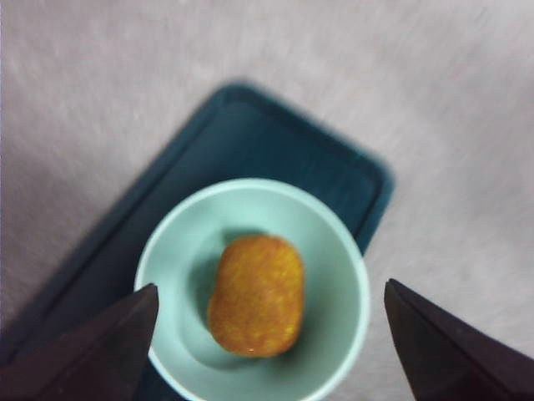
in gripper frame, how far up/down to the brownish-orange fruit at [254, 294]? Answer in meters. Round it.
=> Down 0.05 meters.
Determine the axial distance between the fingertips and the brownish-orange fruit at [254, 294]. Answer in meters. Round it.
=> 0.07 meters.
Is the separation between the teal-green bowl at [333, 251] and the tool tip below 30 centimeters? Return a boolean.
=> True
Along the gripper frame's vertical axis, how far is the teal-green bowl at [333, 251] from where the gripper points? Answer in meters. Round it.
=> Down 0.04 meters.
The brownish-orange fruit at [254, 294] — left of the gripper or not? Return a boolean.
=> True
